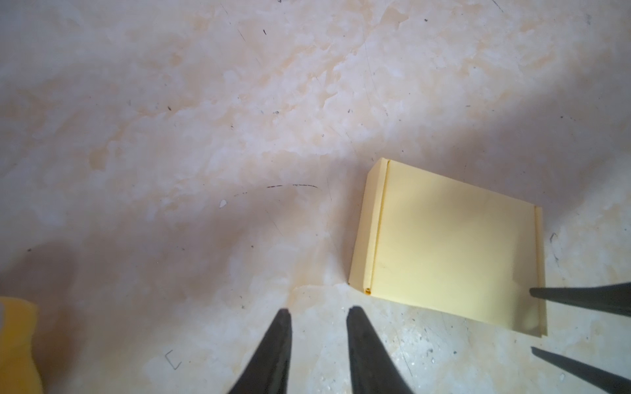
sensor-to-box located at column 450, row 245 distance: 17.7 centimetres.
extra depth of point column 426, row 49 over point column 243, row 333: 10.0 centimetres.
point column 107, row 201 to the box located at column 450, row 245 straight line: 28.3 centimetres.
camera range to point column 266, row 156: 21.5 centimetres.
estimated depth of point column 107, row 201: 18.5 centimetres.
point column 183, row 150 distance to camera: 20.4 centimetres.
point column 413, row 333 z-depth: 19.7 centimetres.
